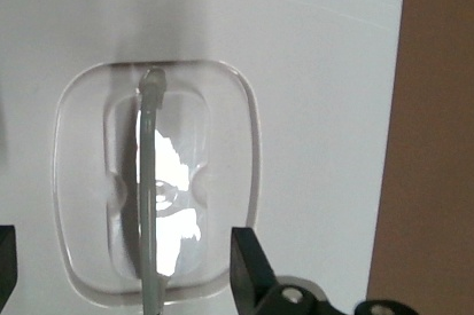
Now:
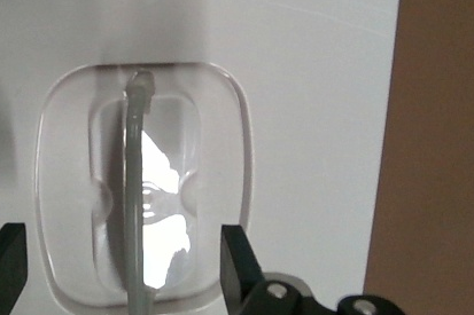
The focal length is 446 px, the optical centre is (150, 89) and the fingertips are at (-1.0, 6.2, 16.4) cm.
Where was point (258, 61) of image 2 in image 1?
[266, 58]
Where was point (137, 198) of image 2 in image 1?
[150, 191]
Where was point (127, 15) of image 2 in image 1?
[139, 15]
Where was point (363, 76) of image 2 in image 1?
[367, 70]
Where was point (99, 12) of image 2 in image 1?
[112, 12]
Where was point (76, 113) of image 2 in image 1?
[92, 109]
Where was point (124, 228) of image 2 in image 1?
[138, 220]
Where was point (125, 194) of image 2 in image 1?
[139, 186]
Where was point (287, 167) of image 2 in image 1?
[294, 161]
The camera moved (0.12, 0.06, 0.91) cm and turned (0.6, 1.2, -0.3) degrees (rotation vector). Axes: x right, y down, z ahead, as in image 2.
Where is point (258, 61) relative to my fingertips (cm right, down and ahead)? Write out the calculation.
In image 1: (266, 58)
Lens distortion: small
With the camera's turn undone = (266, 58) rotated by (-0.6, -1.2, 0.3) degrees = (256, 63)
Parallax in x = 256 − 258 = -2 px, too small to triangulate
Depth ≈ 19.5 cm
Right of the camera = (x − centre x) × depth / focal length = (258 − 150) × 19.5 / 446 = 4.7 cm
Down from the camera = (y − centre y) × depth / focal length = (61 − 89) × 19.5 / 446 = -1.2 cm
Offset = (right, down, depth) − fingertips = (4.7, -1.2, 19.5) − (-1.0, 6.2, 16.4) = (5.7, -7.4, 3.1) cm
Between the fingers? no
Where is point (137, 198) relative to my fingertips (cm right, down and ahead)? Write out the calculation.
In image 1: (150, 191)
Lens distortion: small
With the camera's turn undone = (150, 191) rotated by (-0.6, -1.2, 0.3) degrees = (140, 196)
Parallax in x = 140 − 137 = 3 px, too small to triangulate
Depth ≈ 19.0 cm
Right of the camera = (x − centre x) × depth / focal length = (137 − 150) × 19.0 / 446 = -0.6 cm
Down from the camera = (y − centre y) × depth / focal length = (198 − 89) × 19.0 / 446 = 4.6 cm
Offset = (right, down, depth) − fingertips = (-0.6, 4.6, 19.0) − (-1.0, 6.2, 16.4) = (0.4, -1.6, 2.6) cm
Between the fingers? no
